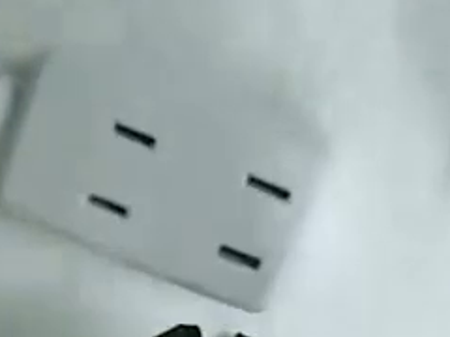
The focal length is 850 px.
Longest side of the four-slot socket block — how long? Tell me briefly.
Around 56 mm long.

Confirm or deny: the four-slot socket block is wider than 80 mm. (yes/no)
No.

